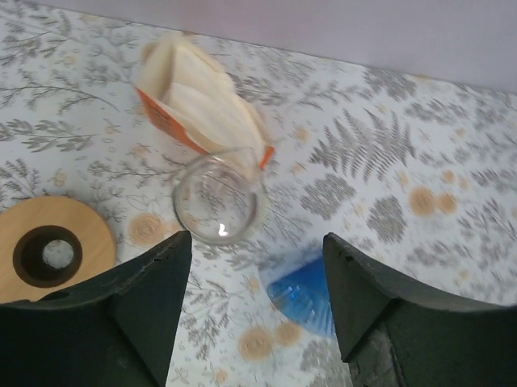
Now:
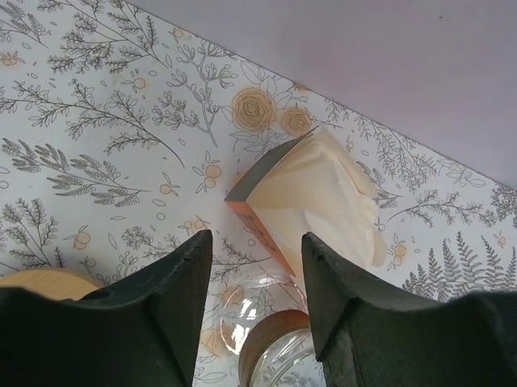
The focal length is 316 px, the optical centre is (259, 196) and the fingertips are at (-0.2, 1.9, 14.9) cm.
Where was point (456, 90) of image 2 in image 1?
out of view
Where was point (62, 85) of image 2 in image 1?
[12, 75]
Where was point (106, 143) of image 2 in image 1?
[56, 108]
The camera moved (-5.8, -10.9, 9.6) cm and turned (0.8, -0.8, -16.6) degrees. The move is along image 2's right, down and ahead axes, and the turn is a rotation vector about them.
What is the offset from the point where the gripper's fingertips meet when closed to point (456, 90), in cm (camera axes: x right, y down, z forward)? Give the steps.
In image 1: out of view, so can't triangulate
Estimated depth ≈ 21.7 cm
Right of the camera ≈ 13.7 cm
Down from the camera ≈ -7.4 cm
From the fingertips = (right, down, depth) - fingertips = (13.7, -7.4, 21.7) - (-0.2, 1.9, 14.9) = (13.9, -9.3, 6.8) cm
Between the fingers? no
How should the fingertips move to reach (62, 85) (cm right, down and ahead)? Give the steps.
In image 1: (12, 75)
Lens distortion: small
Without the rotation = (12, 75) rotated by (-0.8, 0.8, 16.6) degrees = (64, 17)
Shift in y = 17 - 85 = -68 px
Pixels from centre = 17 - 196 = -179 px
Depth = (focal length * move down - pixels from centre * move ahead) / shift = (316 * (-10.9) - (-179) * 9.6) / (-68) = (-3444.4 - (-1718.4)) / (-68) = -1726 / (-68) = 25.4 cm
Right of the camera ≈ -16.1 cm
Down from the camera ≈ -9.1 cm
From the fingertips = (right, down, depth) - fingertips = (-16.1, -9.1, 25.4) - (-0.2, 1.9, 14.9) = (-15.9, -11.0, 10.5) cm
Between the fingers? no
